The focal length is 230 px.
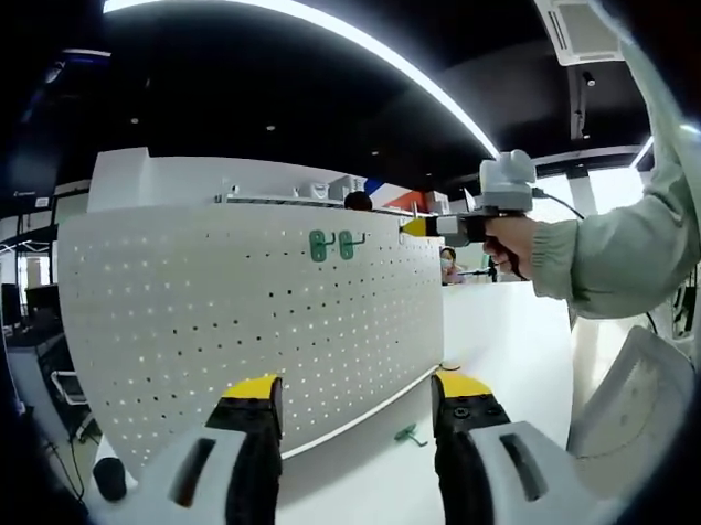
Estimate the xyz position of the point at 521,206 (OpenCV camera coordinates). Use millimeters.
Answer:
(194, -65, 208)

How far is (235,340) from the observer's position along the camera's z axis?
0.800ft

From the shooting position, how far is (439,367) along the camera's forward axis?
0.525 m

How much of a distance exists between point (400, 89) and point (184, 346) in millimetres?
2773

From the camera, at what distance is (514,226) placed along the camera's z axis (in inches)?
8.33

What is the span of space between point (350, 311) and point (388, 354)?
129 millimetres

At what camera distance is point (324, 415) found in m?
0.309

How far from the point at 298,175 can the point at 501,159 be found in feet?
10.531

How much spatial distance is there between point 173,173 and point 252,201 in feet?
3.755

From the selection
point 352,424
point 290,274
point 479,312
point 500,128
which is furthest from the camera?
point 500,128

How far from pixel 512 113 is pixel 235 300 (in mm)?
3818

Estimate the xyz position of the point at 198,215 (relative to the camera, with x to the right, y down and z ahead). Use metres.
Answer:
(-0.175, -0.055, 0.224)

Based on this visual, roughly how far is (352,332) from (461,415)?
299 mm

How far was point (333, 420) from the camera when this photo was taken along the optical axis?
1.050ft

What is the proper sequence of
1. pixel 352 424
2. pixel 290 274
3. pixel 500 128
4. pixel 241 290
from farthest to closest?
pixel 500 128
pixel 352 424
pixel 290 274
pixel 241 290

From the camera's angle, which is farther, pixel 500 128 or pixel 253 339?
pixel 500 128

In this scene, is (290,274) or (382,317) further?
(382,317)

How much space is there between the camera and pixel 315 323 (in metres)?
0.316

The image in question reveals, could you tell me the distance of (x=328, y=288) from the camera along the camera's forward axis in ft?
1.099

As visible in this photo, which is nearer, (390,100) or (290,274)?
(290,274)

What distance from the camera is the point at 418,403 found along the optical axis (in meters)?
0.386

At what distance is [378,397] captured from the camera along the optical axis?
1.271 feet

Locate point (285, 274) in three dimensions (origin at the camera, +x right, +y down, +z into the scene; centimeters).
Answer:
(-8.4, 1.5, 29.4)
